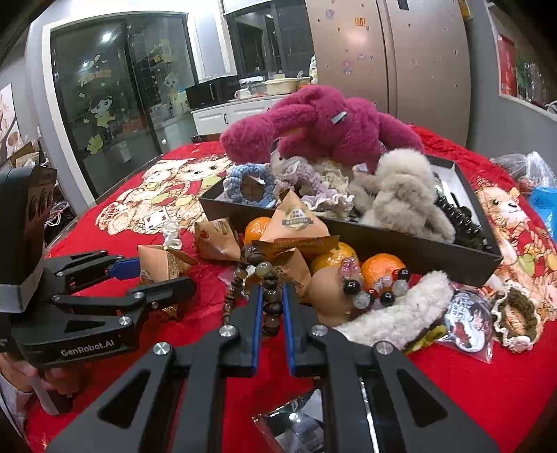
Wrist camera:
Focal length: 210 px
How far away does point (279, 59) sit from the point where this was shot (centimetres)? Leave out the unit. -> 158.8
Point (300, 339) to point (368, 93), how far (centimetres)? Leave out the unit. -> 123.6
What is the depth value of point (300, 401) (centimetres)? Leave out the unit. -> 9.7
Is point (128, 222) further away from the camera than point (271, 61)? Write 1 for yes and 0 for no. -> 0
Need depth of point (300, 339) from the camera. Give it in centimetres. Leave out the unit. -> 7.3
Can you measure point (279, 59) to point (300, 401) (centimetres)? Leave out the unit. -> 234.6
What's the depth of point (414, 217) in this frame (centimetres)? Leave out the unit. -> 13.2
